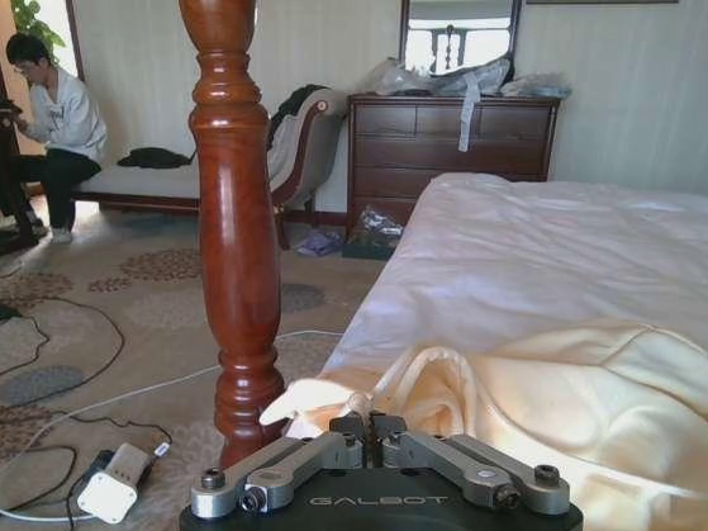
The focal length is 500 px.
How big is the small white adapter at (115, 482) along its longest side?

Estimated 0.174 m.

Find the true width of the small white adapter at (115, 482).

Roughly 0.095 m.

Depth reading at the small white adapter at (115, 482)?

Estimated at 1.043 m.

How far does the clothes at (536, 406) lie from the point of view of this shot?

Roughly 0.269 m from the viewpoint.

